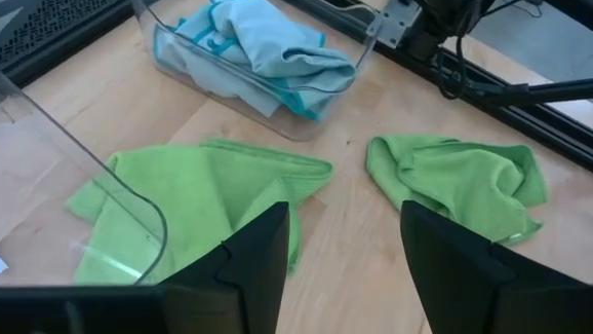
Prompt: Relative to the green cloth at 474,181, is the towel at 239,32 on the left or the right in the image?
Response: Left.

Prompt: Do you think the towel at 239,32 is too wide for the gripper fingers if they open to 30 centimeters?
Response: No.

